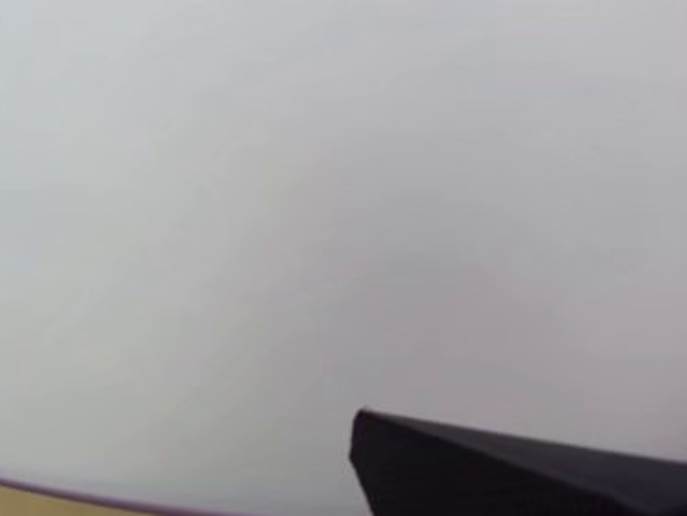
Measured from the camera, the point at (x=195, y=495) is 61.9cm away.
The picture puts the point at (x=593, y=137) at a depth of 50.4cm.
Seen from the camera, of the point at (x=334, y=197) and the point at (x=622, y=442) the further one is the point at (x=622, y=442).
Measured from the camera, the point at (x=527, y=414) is 69.7cm away.
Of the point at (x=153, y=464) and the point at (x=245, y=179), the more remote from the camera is the point at (x=153, y=464).
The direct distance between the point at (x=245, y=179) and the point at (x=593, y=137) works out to 29.8cm.
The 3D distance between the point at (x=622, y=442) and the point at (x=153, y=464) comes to 64.5cm.
